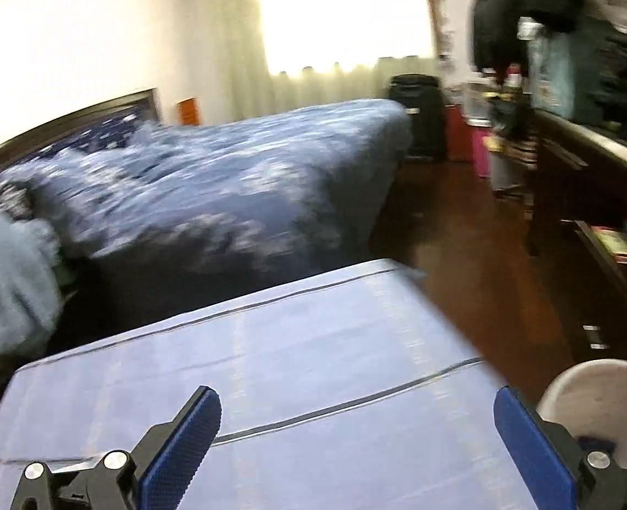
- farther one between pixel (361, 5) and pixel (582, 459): Pixel (361, 5)
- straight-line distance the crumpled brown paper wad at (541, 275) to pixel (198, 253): Not in this picture
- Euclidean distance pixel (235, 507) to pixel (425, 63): 306.6 cm
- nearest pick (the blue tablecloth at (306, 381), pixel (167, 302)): The blue tablecloth at (306, 381)
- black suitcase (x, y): (419, 115)
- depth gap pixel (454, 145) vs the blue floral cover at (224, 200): 190.0 cm
